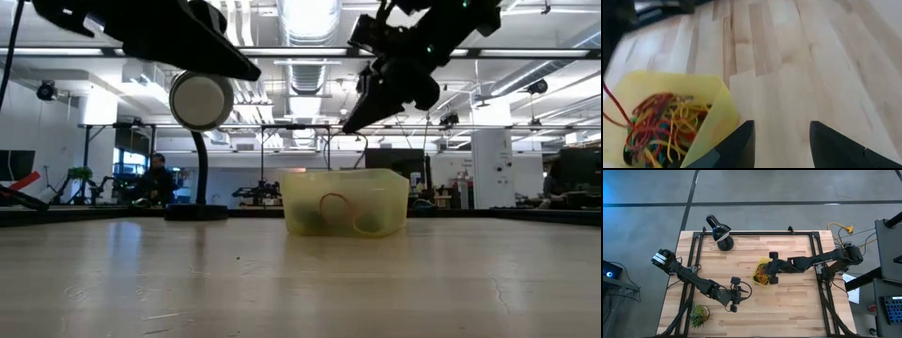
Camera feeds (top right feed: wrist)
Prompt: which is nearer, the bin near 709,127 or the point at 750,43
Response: The bin near 709,127

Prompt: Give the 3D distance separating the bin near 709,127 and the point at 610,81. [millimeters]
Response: Around 353 millimeters

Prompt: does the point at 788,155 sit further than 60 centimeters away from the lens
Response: No

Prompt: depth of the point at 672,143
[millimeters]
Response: Around 251 millimeters

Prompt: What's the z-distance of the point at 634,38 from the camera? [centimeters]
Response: Around 55.3 centimeters

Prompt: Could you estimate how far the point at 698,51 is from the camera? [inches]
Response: Around 16.6 inches

